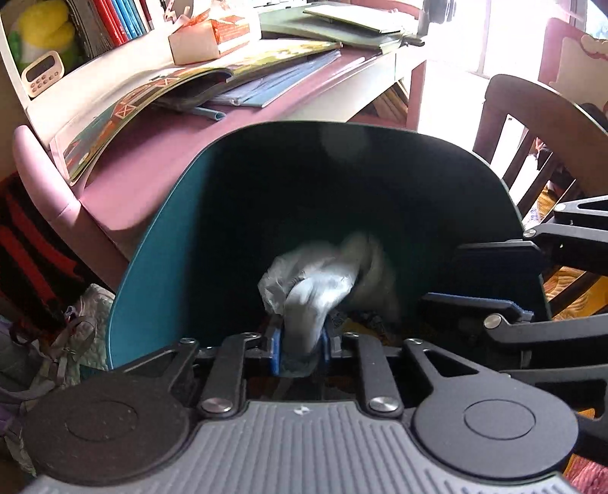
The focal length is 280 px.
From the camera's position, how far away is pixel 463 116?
165.6 cm

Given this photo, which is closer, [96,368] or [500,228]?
[500,228]

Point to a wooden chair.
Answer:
[532, 125]

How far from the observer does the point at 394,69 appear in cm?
44.9

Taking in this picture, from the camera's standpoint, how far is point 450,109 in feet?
5.62

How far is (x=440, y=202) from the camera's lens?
0.22 metres

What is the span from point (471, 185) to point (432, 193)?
38 mm

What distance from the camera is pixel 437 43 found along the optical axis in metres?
1.90

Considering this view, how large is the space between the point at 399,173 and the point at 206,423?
0.739 ft

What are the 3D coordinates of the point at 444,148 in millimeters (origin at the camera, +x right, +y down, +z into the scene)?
(113, -82, 191)

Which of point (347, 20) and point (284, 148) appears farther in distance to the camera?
point (347, 20)

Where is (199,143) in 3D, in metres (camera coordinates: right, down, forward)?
(-0.083, -0.089, 0.209)

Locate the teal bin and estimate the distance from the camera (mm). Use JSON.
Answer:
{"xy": [152, 266], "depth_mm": 149}

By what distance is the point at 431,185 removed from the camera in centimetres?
21.5

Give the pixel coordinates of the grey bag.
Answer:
(323, 281)

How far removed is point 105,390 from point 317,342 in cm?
8.6

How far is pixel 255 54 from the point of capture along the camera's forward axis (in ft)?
0.99

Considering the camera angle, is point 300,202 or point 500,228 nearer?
point 500,228

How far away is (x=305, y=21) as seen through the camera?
0.41 metres

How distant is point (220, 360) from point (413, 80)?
3.924ft
